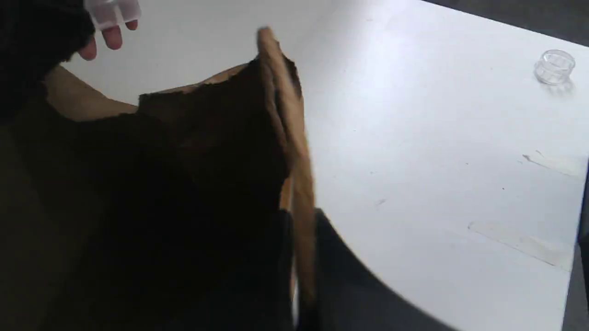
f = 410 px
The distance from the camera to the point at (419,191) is 46.3 centimeters.
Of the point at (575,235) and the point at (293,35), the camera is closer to the point at (575,235).
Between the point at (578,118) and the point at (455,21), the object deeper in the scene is the point at (455,21).
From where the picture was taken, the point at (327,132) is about 51.4 centimeters away.
